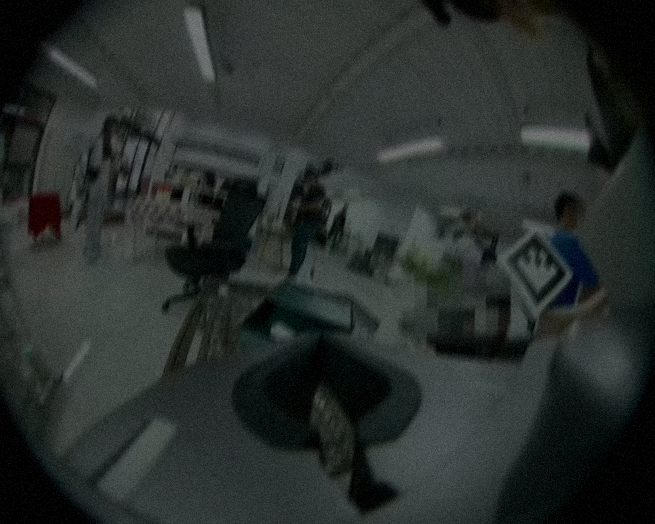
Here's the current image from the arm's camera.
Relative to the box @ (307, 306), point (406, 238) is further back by 347 centimeters.
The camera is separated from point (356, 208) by 557 centimeters.
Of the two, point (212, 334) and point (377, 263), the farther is point (377, 263).
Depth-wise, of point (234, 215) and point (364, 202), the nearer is point (234, 215).
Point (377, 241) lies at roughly 462 centimeters from the camera.
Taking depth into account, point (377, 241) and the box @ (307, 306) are 458 centimeters apart.
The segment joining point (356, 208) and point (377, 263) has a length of 244 centimeters.
